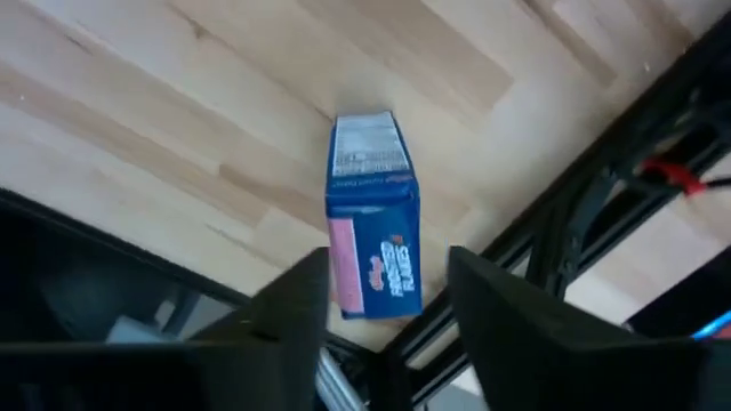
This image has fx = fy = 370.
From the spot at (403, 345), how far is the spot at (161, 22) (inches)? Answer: 12.8 in
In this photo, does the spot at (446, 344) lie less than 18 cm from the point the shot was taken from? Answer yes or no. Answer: no
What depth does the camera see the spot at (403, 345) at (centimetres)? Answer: 35.7 cm
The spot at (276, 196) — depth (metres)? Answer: 0.289 m
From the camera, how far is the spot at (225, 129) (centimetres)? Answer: 26.2 cm
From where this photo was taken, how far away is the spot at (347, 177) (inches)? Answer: 6.5 in
